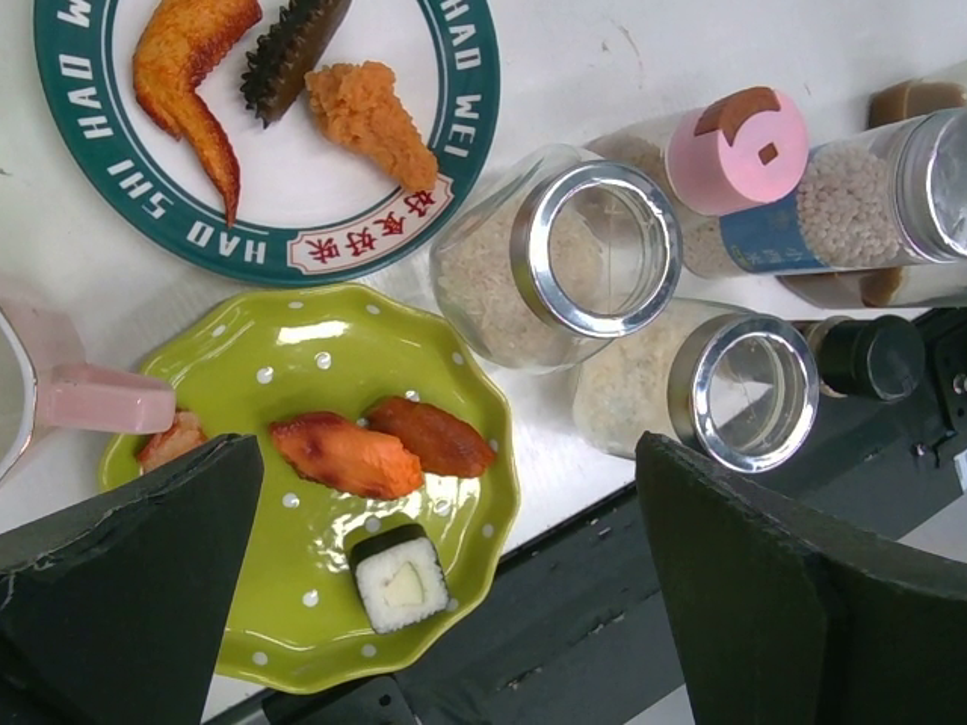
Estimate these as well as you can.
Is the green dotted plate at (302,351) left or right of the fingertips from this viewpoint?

left

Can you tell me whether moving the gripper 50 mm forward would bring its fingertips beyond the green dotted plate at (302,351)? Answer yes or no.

no

